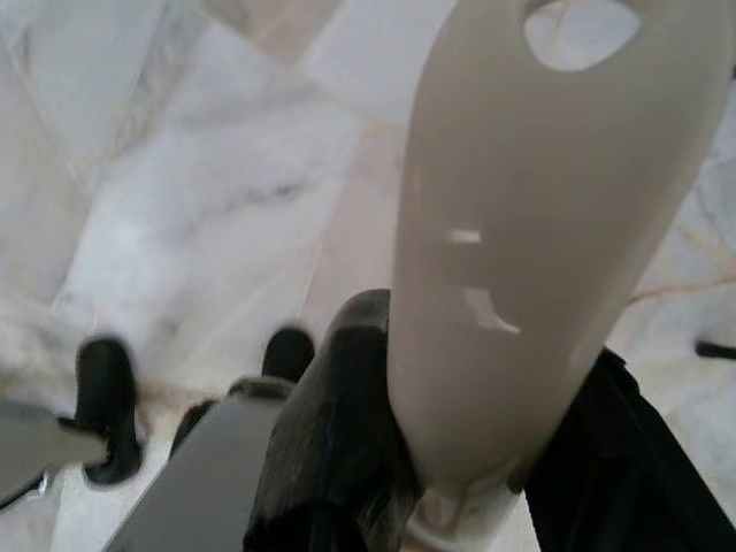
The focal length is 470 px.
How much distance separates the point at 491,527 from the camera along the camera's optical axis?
7.9 cm

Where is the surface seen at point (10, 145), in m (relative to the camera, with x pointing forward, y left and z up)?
(0.625, 0.481, 0.166)

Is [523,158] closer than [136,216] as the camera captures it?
Yes

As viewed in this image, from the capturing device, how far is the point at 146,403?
648 mm

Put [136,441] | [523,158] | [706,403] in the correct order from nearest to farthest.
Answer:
[523,158]
[136,441]
[706,403]

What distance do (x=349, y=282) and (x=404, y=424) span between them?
608 mm

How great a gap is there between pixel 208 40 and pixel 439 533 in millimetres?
710

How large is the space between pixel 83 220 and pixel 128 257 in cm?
7.8

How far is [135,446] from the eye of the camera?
60.2cm

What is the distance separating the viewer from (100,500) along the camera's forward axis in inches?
25.43

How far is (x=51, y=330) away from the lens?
64.1cm

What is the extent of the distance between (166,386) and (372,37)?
57.0 cm

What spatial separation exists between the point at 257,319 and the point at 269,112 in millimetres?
290

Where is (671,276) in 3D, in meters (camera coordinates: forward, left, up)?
(0.715, -0.464, -0.011)

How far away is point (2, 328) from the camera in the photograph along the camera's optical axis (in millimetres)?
636

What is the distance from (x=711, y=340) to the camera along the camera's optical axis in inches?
28.88

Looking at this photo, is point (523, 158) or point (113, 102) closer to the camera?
point (523, 158)

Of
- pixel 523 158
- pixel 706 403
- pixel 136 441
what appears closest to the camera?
pixel 523 158

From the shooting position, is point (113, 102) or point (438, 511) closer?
point (438, 511)

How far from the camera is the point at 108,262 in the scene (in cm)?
64.1

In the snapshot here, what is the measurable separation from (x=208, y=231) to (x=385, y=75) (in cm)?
33.3

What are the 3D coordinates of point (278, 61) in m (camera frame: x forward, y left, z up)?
(0.649, 0.126, 0.290)

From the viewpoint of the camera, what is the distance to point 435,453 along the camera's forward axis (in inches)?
2.41
